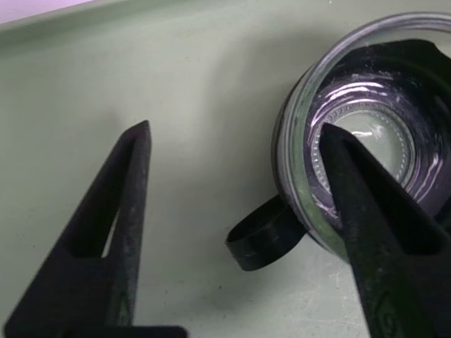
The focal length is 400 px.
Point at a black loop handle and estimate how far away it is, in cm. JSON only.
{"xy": [260, 239], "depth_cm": 12.3}
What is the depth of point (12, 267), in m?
0.152
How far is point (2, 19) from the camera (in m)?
0.162
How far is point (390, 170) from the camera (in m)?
0.156
